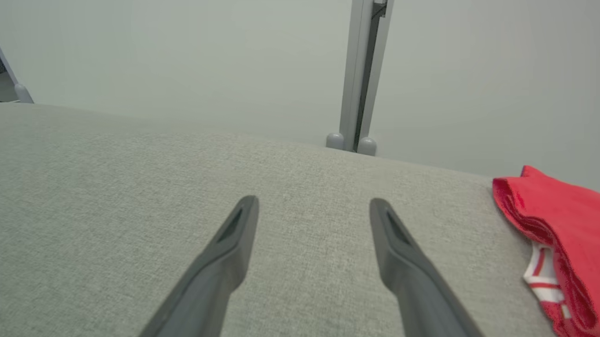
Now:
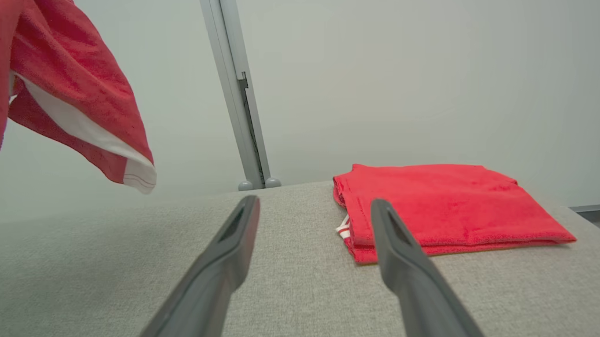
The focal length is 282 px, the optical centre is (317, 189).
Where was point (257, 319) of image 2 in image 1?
out of view
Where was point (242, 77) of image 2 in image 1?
[382, 0]
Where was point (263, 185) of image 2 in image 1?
[356, 144]
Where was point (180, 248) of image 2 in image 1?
[285, 222]
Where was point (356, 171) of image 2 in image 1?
[533, 179]
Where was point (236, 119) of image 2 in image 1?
[353, 54]
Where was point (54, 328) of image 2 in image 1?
[106, 298]
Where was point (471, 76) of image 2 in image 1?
out of view
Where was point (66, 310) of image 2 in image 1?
[126, 273]
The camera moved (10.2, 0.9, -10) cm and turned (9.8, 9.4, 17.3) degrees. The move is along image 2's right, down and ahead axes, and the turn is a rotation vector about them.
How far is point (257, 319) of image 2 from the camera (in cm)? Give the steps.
Match in image 1: out of view, so can't triangulate
Depth by eye ≈ 21.3 cm
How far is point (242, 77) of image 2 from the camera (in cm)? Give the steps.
Match in image 1: (382, 0)
Lens distortion: small
With the camera's turn undone = (382, 0) rotated by (-9.8, -9.4, -17.3) degrees = (285, 61)
Disparity in x = 285 - 242 = 43 px
Pixels from centre = 285 - 317 = -32 px
Depth = (focal length · move right - pixels from centre · move ahead) / disparity = (282 · 10.2 - (-32) · (-10)) / 43 = (2876.4 - 320) / 43 = 2556.4 / 43 = 59.5 cm
